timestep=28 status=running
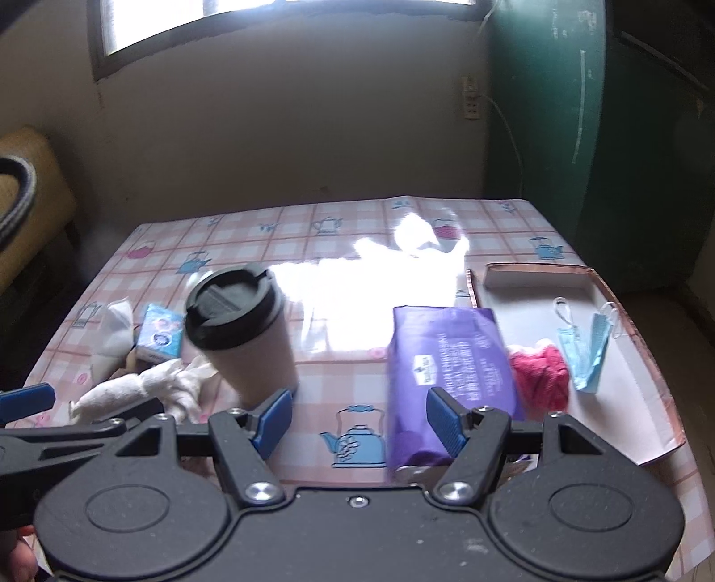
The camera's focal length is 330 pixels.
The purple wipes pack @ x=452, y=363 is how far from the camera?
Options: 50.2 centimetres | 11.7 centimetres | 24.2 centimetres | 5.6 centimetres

24.2 centimetres

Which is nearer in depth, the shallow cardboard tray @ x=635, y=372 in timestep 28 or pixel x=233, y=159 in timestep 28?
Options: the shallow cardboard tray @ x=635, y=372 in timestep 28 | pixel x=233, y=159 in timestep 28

the shallow cardboard tray @ x=635, y=372 in timestep 28

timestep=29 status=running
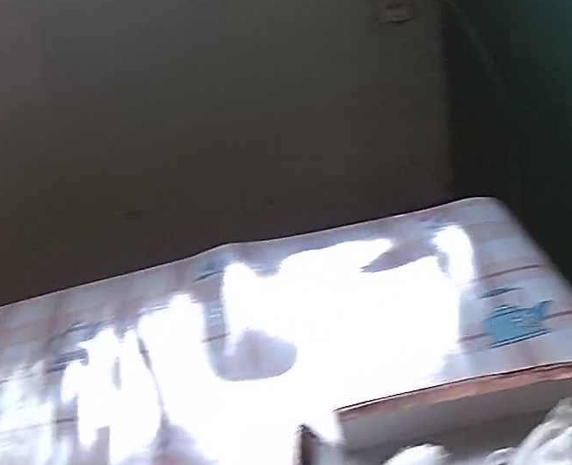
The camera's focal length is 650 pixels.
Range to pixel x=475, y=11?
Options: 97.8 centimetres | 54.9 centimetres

97.8 centimetres

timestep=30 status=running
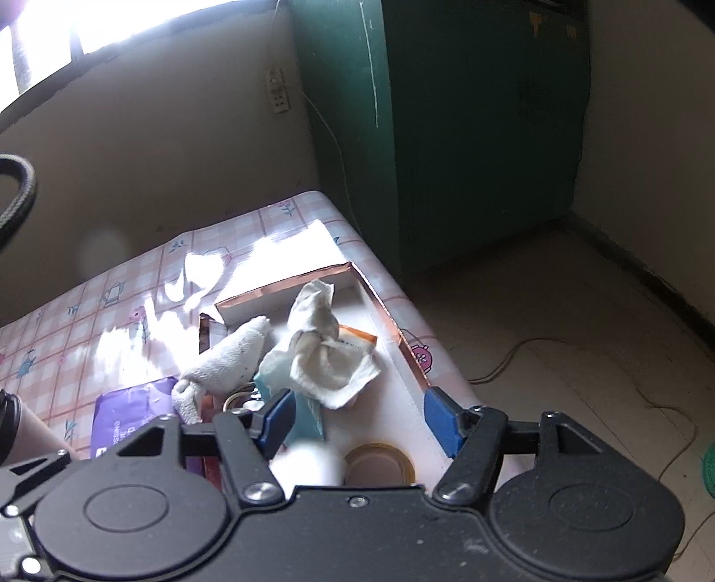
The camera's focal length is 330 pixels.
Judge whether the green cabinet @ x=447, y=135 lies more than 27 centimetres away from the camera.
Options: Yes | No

Yes

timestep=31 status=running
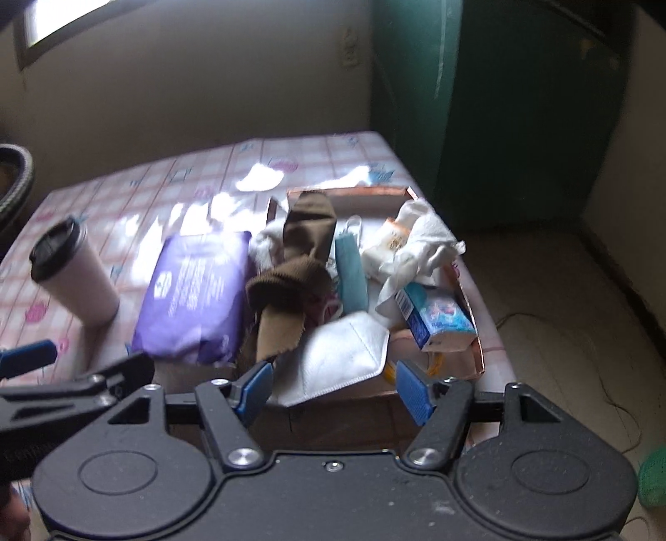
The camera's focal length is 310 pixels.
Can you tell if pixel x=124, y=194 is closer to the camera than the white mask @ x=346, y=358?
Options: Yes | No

No

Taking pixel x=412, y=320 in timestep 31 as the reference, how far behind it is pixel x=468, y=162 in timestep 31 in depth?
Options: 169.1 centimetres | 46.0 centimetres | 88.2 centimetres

46.0 centimetres

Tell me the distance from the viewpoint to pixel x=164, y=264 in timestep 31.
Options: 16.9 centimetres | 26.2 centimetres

26.2 centimetres

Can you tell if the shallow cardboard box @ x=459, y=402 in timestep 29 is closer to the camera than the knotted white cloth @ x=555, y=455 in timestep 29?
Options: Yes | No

No

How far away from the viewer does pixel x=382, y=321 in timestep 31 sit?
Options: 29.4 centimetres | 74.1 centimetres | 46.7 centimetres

29.4 centimetres

